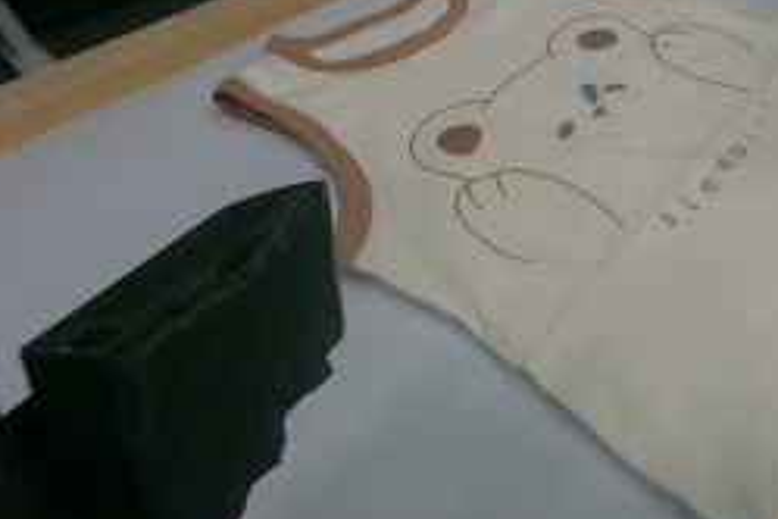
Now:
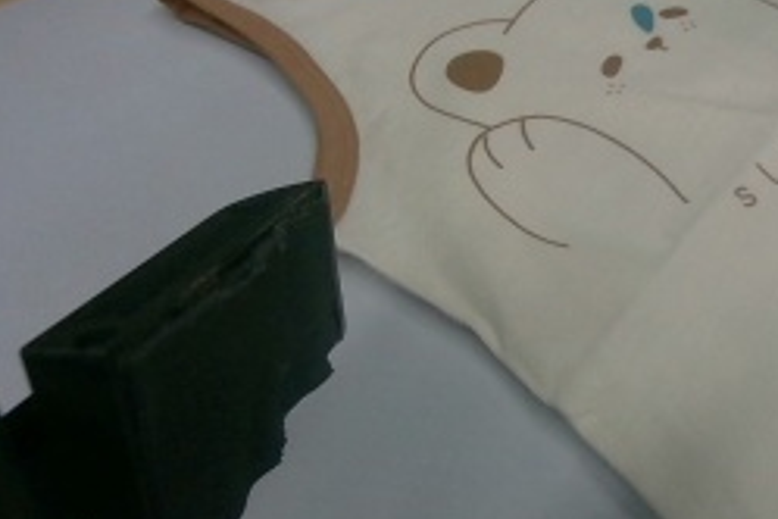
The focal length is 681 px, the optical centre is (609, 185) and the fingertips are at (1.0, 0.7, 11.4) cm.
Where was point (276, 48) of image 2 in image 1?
[306, 131]
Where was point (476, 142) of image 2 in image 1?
[461, 191]
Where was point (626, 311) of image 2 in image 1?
[576, 303]
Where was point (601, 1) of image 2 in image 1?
[557, 82]
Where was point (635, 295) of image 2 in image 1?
[583, 292]
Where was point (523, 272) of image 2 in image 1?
[499, 280]
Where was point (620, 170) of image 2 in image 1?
[572, 205]
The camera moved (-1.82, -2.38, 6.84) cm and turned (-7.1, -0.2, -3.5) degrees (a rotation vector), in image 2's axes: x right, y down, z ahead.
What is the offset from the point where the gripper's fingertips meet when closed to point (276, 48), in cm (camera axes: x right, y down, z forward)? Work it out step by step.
Match in image 1: (306, 131)
Lens distortion: small
With the camera's turn undone = (306, 131) rotated by (7.1, 0.2, 3.5) degrees = (310, 26)
Parallax in x = 310 - 276 = 34 px
Pixels from centre = 310 - 609 = -299 px
Depth = (focal length · move right - pixels from centre · move ahead) / parallax = (681 · (-1.82) - (-299) · 6.84) / 34 = (-1239.42 - (-2045.16)) / 34 = 805.74 / 34 = 23.7 cm
Right of the camera = (x - centre x) · depth / focal length = (276 - 609) · 23.7 / 681 = -11.6 cm
Down from the camera = (y - centre y) · depth / focal length = (48 - 185) · 23.7 / 681 = -4.8 cm
From the fingertips = (right, down, depth) - fingertips = (-11.6, -4.8, 23.7) - (1.0, 0.7, 11.4) = (-12.6, -5.5, 12.3) cm
Is that point where the fingertips would close? no
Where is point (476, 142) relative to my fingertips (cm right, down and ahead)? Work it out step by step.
Match in image 1: (461, 191)
Lens distortion: small
With the camera's turn undone = (461, 191) rotated by (7.1, 0.2, 3.5) degrees = (465, 97)
Parallax in y = 97 - 142 = -45 px
Pixels from centre = 97 - 185 = -88 px
Depth = (focal length · move down - pixels from centre · move ahead) / parallax = (681 · (-2.38) - (-88) · 6.84) / (-45) = (-1620.78 - (-601.92)) / (-45) = -1018.86 / (-45) = 22.6 cm
Right of the camera = (x - centre x) · depth / focal length = (476 - 609) · 22.6 / 681 = -4.4 cm
Down from the camera = (y - centre y) · depth / focal length = (142 - 185) · 22.6 / 681 = -1.4 cm
From the fingertips = (right, down, depth) - fingertips = (-4.4, -1.4, 22.6) - (1.0, 0.7, 11.4) = (-5.4, -2.1, 11.2) cm
Is that point where the fingertips would close? no
